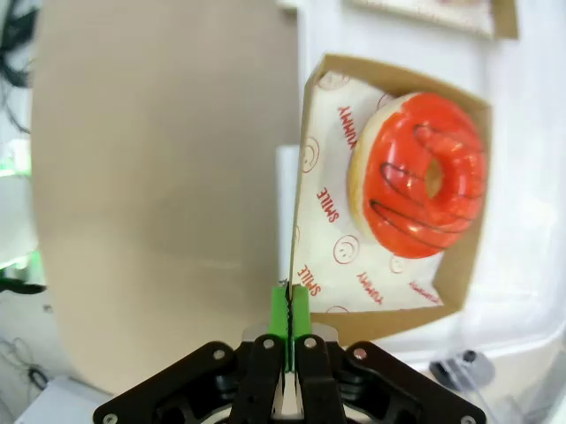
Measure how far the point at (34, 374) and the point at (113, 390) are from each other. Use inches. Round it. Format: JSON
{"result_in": 76}
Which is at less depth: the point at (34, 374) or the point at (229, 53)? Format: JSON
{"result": "point at (229, 53)"}
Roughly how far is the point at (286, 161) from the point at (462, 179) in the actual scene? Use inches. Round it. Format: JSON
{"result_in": 4}
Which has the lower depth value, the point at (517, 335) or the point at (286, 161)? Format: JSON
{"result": "point at (286, 161)"}
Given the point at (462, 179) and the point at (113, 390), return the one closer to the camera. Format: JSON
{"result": "point at (462, 179)"}
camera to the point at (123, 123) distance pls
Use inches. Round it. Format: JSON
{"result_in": 9}
